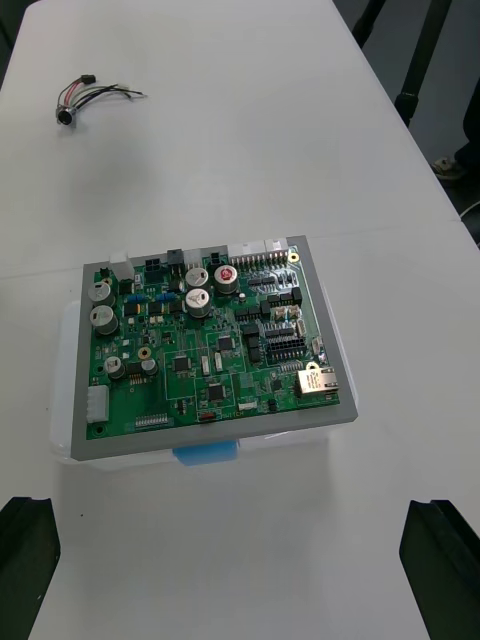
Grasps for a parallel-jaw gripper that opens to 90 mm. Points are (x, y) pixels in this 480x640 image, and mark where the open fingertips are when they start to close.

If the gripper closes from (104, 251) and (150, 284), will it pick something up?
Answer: Yes

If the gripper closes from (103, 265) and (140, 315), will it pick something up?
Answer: No

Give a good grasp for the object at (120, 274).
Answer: [[101, 279], [144, 259]]

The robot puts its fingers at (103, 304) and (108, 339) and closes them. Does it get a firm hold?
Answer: No

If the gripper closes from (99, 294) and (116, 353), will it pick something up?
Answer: No

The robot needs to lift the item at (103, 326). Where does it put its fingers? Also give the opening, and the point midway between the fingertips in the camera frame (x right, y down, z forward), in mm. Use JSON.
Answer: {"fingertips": [[77, 335], [134, 309]], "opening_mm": 46, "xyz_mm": [-97, 1, 297]}

